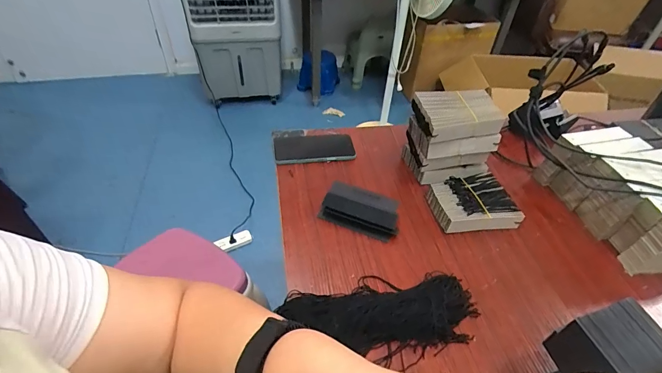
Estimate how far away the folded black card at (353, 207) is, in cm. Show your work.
Opposite edges: (322, 201), (397, 228)
Physical size across the view ~ 13.7 cm
Apparent size = sqrt((397 - 322)**2 + (228 - 201)**2) = 80 px
Focal length ~ 350 px
Depth = focal length * physical size / apparent size = 350 * 13.7 / 80 = 59.9 cm
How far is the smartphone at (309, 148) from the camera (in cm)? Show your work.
Opposite edges: (273, 151), (354, 146)
Physical size across the view ~ 16.4 cm
Apparent size = sqrt((354 - 273)**2 + (151 - 146)**2) = 81 px
Depth = focal length * physical size / apparent size = 350 * 16.4 / 81 = 70.9 cm
